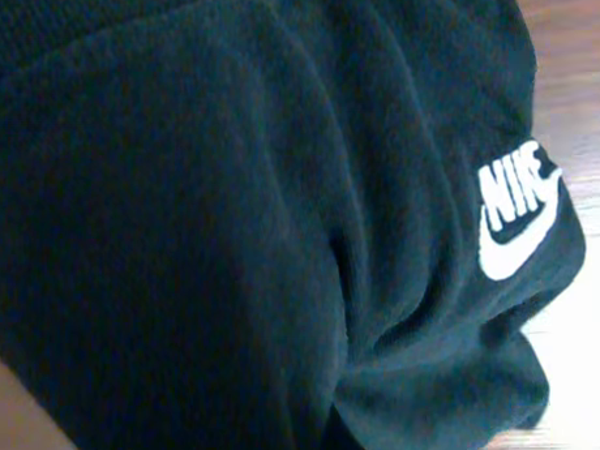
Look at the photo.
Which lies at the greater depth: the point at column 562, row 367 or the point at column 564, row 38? the point at column 562, row 367
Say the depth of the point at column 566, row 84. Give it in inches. 5.4 in
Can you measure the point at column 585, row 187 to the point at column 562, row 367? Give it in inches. 2.7 in
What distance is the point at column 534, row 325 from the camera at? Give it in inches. 6.4 in
